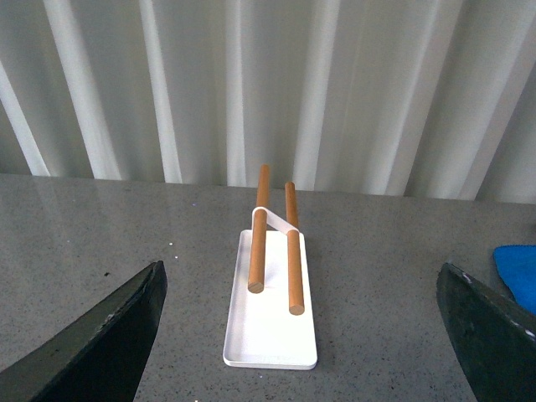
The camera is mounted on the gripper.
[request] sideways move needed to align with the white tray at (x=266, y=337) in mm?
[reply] Left: 10 mm
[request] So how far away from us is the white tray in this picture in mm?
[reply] 393 mm
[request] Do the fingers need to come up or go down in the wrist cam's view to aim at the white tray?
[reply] Down
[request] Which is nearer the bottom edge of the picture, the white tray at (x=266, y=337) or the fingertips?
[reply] The white tray at (x=266, y=337)
